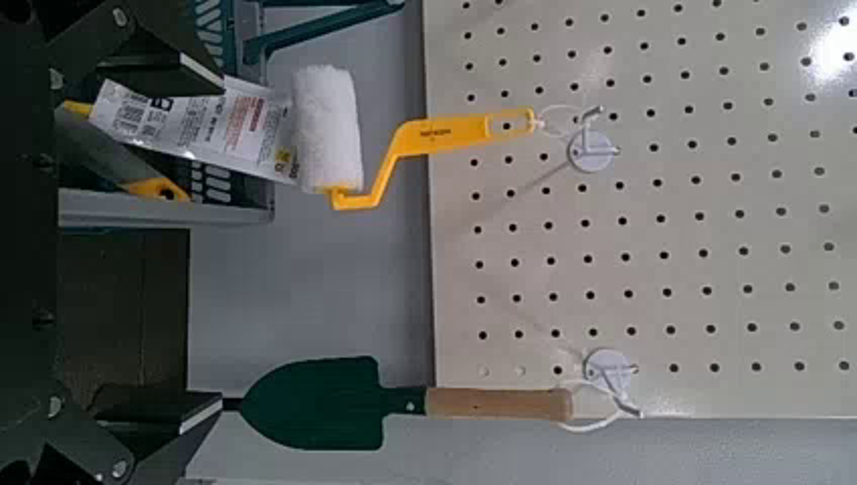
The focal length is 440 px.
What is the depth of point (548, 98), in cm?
36.6
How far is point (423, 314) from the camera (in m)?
0.396
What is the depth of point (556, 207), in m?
0.356
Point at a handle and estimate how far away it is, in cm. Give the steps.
Pixel: (451, 403)
Opposite edges: (427, 405), (570, 405)
Size in pixels = 570 − 427 = 143 px
Real size ≈ 8.6 cm
Depth = focal length × real size ÷ size in pixels = 440 × 8.6 ÷ 143 = 26.5 cm
